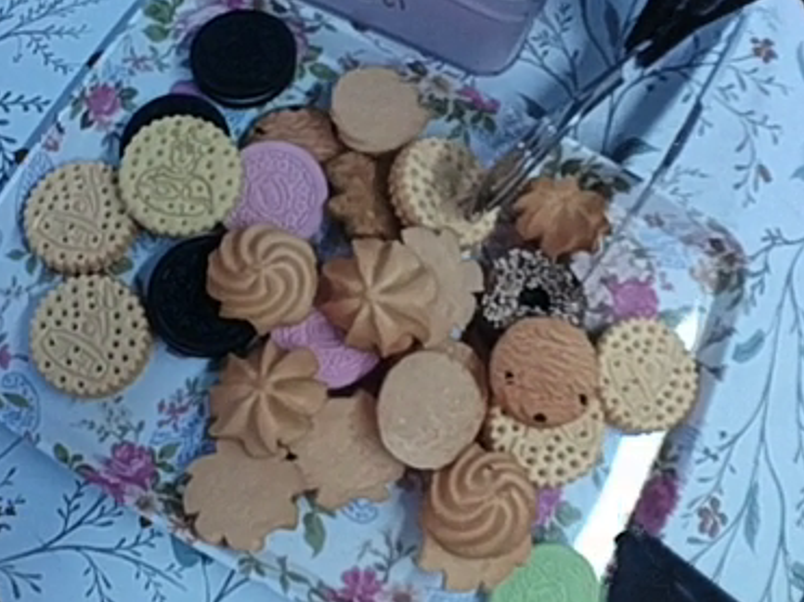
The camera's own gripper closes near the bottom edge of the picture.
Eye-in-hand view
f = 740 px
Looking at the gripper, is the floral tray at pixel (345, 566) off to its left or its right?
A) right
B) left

A

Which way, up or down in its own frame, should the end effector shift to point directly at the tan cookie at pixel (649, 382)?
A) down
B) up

A

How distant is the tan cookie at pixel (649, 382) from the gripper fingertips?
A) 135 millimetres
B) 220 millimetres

B

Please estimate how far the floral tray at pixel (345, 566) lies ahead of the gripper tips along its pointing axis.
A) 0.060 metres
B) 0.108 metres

B

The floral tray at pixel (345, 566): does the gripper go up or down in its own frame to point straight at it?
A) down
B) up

A

